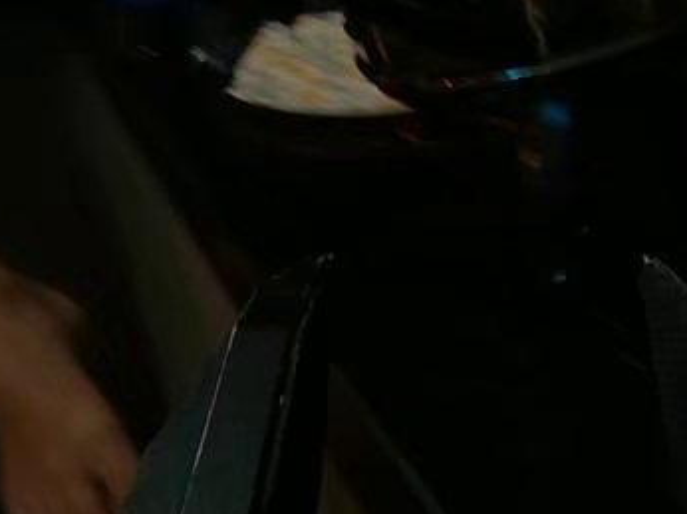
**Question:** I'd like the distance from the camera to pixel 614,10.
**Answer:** 9.5 inches

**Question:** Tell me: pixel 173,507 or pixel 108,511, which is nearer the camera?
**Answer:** pixel 173,507

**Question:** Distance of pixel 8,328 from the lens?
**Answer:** 20.8 inches

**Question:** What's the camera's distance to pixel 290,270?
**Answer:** 4.1 inches

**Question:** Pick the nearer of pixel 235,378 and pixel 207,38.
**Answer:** pixel 235,378

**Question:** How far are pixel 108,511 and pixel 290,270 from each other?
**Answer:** 17.1 inches

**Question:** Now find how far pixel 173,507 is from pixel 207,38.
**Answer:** 8.4 inches

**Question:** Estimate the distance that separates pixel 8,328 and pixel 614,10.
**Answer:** 16.8 inches

